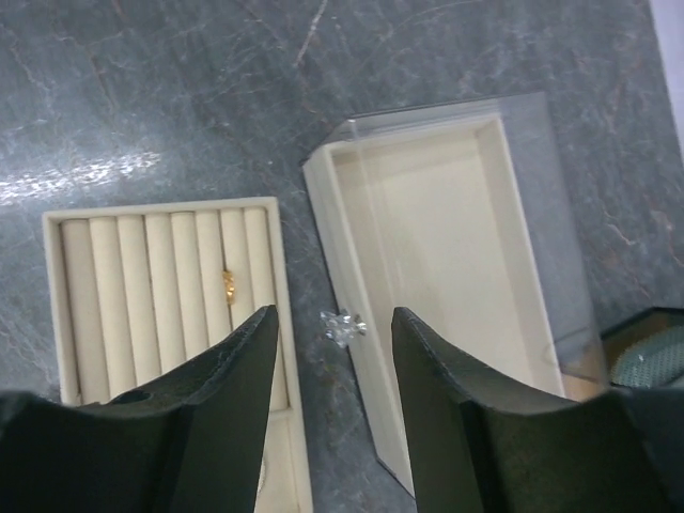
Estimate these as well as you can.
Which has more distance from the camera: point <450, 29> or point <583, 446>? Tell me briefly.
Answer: Point <450, 29> is further.
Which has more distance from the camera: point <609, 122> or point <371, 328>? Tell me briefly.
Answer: Point <609, 122> is further.
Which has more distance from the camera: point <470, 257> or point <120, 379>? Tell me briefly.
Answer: Point <470, 257> is further.
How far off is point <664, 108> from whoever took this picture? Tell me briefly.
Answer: 44.7 centimetres, roughly.
